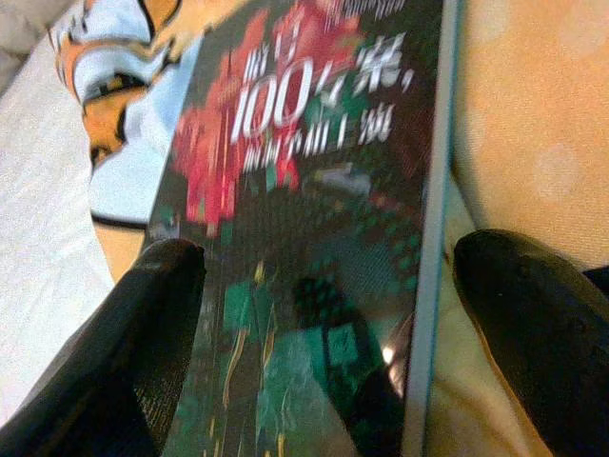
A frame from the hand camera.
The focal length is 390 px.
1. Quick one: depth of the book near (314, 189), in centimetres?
Looks like 12 cm.
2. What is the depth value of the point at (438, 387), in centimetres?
I'd say 9 cm.
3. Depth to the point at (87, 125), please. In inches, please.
Roughly 10 in.
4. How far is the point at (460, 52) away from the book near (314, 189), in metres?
About 0.06 m, straight-line.
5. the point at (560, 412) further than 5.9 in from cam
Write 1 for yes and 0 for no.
0
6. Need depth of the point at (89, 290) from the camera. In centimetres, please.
It's about 23 cm away.
